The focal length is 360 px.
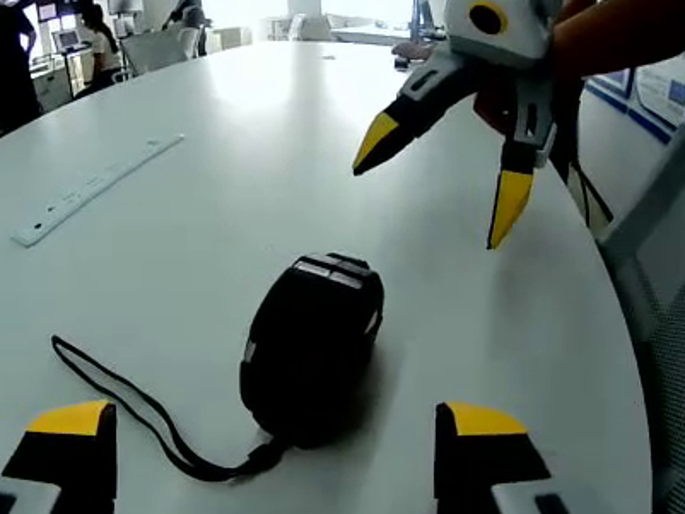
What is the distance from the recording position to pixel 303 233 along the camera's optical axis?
0.313m

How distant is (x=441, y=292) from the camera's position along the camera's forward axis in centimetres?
26.6

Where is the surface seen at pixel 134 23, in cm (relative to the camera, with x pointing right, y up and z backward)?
(-257.1, 304.3, -334.5)

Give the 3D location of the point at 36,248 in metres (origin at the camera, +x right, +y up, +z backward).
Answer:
(-0.302, 0.006, -0.265)

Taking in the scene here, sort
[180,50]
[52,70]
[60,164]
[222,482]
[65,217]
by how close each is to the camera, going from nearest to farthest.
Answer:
[222,482] < [65,217] < [60,164] < [180,50] < [52,70]

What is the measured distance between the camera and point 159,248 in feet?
0.923

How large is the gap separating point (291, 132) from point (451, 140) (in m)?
0.254

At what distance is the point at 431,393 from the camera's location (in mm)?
199

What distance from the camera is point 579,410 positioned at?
185 mm

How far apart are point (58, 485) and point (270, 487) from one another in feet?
0.382

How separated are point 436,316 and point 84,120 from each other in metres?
0.796

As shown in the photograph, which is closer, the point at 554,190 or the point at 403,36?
the point at 554,190

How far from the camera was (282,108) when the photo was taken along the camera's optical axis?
62.3 centimetres

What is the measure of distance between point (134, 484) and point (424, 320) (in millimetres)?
206

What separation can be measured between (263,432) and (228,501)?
0.043 meters

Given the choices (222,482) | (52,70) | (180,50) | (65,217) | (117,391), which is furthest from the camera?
(52,70)

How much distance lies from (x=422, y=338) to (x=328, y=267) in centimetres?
10.9

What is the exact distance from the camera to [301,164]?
423mm

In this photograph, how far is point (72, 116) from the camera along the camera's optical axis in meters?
0.638

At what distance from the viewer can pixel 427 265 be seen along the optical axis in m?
0.290

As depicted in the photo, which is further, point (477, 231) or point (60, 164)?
point (60, 164)

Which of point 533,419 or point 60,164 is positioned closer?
point 533,419

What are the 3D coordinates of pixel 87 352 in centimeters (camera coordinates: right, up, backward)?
(-16.6, -6.6, -19.0)
